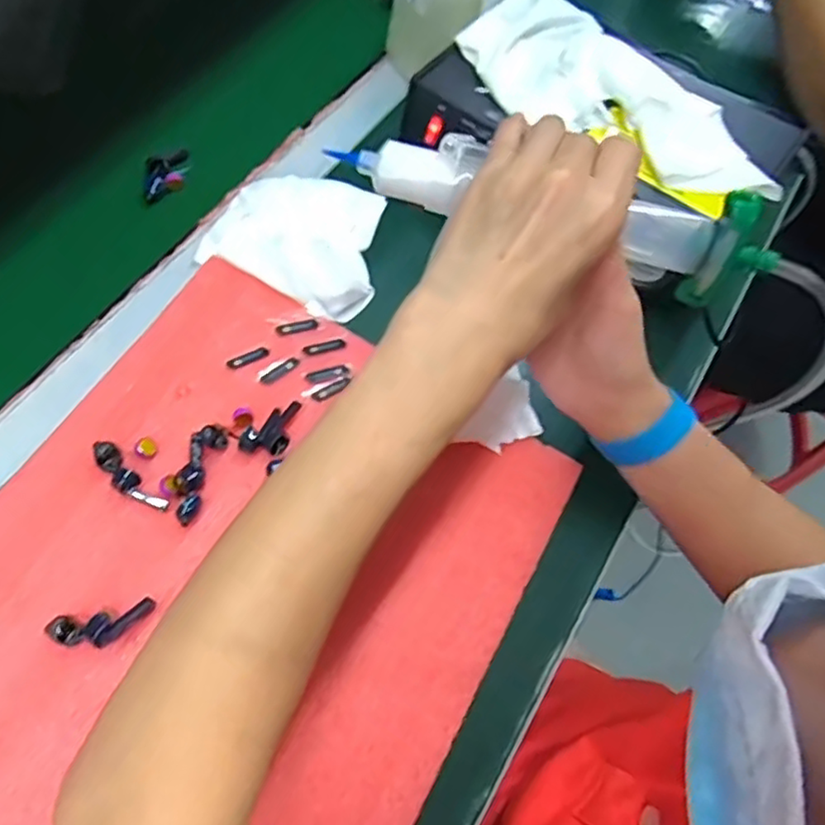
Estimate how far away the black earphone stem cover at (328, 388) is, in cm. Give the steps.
Edge pixels: (313, 400), (350, 378)
True size ≈ 2.6 cm
Size in pixels = sqrt((350 - 313)^2 + (400 - 378)^2) = 43 px
Focal length ≈ 650 px
Depth = focal length * true size / size in pixels = 650 * 2.6 / 43 = 39.3 cm
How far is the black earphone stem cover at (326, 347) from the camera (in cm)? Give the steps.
Edge pixels: (302, 352), (346, 342)
True size ≈ 2.8 cm
Size in pixels = sqrt((346 - 302)^2 + (352 - 342)^2) = 45 px
Depth = focal length * true size / size in pixels = 650 * 2.8 / 45 = 40.4 cm
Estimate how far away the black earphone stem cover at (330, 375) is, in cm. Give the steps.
Edge pixels: (305, 379), (350, 368)
True size ≈ 2.8 cm
Size in pixels = sqrt((350 - 305)^2 + (379 - 368)^2) = 46 px
Depth = focal length * true size / size in pixels = 650 * 2.8 / 46 = 39.6 cm
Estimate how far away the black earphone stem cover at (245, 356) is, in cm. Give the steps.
Edge pixels: (227, 366), (268, 350)
True size ≈ 2.8 cm
Size in pixels = sqrt((268 - 227)^2 + (366 - 350)^2) = 44 px
Depth = focal length * true size / size in pixels = 650 * 2.8 / 44 = 41.4 cm
